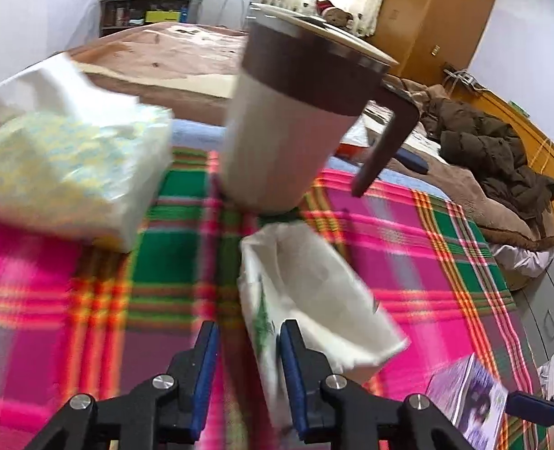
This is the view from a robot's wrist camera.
Q1. please estimate depth for the plaid tabletop @ column 25, row 307
Use cm. A rough figure will do.
A1. 10 centimetres

Q2. Compared with the lidded mug @ column 298, row 126, is the point @ column 71, row 171 closer to the camera? (Y/N)
A2. Y

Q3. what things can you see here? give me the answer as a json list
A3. ["mug with a dark handle", "crumpled white object", "pale patterned packet", "purple box", "dark bunched-up clothing"]

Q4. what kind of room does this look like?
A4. a lived-in bedroom

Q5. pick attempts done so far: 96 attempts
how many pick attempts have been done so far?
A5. 96 attempts have been done so far.

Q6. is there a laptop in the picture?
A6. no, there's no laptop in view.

